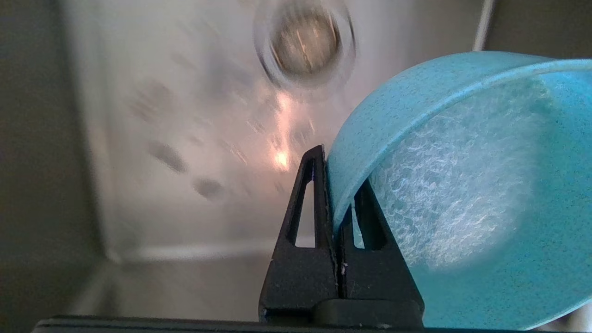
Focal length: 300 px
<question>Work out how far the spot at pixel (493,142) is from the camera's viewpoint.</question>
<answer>About 13.7 cm.</answer>
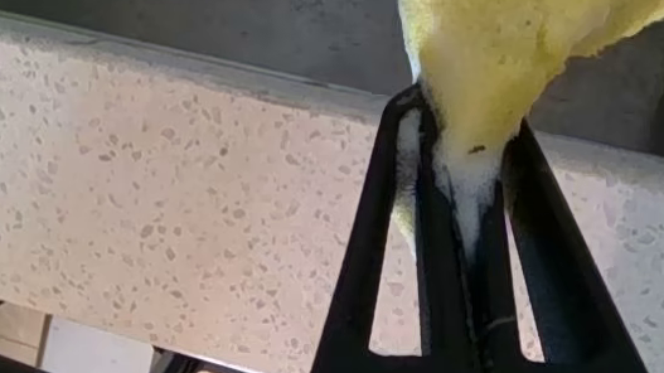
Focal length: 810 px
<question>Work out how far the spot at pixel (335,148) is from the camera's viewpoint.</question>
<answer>About 24.4 cm.</answer>
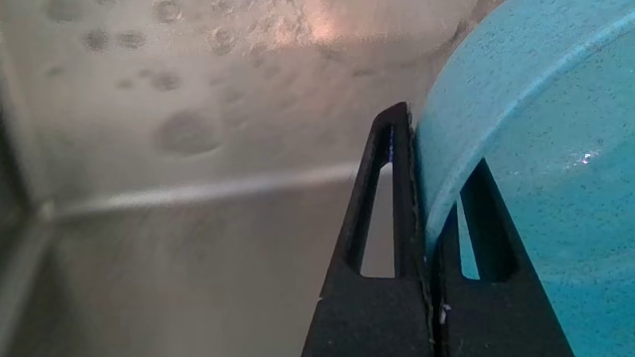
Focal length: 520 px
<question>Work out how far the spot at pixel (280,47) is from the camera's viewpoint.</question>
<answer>About 37.6 cm.</answer>
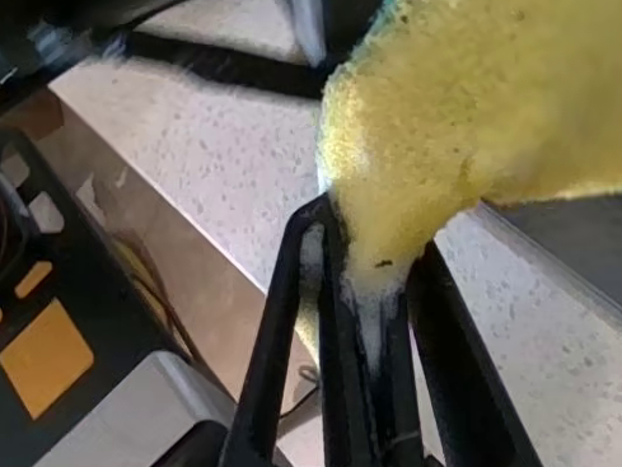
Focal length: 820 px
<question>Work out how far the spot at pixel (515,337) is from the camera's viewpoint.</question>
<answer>About 34.3 cm.</answer>
